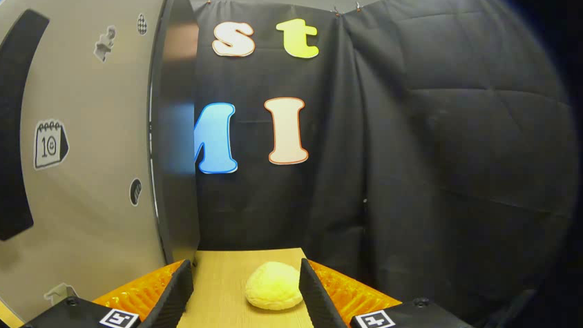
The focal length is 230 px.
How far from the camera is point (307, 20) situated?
90.0 centimetres

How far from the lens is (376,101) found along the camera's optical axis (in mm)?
805

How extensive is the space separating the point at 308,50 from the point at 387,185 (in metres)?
0.734

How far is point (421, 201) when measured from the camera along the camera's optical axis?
2.170 feet

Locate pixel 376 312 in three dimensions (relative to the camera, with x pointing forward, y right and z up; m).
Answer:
(0.070, 0.041, -0.070)

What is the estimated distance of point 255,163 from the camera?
82.5 cm

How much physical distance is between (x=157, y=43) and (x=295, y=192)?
0.748 meters

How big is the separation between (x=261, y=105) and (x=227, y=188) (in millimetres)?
390

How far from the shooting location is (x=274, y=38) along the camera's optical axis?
0.850 meters

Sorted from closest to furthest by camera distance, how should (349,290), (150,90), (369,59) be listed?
(349,290) → (150,90) → (369,59)

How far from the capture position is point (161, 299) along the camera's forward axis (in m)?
0.074

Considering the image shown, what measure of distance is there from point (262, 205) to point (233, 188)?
13.8 centimetres

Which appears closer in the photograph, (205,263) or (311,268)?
(311,268)

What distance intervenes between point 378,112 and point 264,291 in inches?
30.83

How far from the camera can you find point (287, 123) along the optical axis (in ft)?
2.819

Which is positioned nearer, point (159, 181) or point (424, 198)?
point (159, 181)

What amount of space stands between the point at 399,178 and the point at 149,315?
815mm

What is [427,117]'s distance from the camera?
645mm

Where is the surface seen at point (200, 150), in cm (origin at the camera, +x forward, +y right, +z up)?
(74.0, -32.4, 5.9)

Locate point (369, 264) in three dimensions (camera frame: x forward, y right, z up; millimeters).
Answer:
(768, 338, -448)

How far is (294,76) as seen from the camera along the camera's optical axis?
34.18 inches

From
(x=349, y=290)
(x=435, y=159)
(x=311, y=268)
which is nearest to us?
(x=349, y=290)

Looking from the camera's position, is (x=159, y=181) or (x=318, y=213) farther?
(x=318, y=213)
